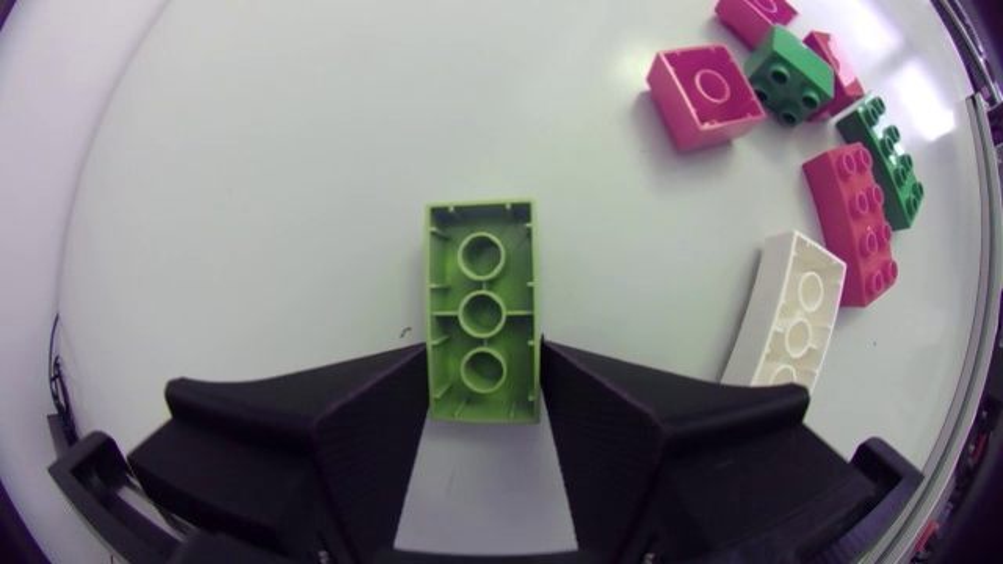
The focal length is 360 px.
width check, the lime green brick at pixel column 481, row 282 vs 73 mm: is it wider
no
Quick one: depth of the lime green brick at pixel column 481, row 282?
about 0.099 m
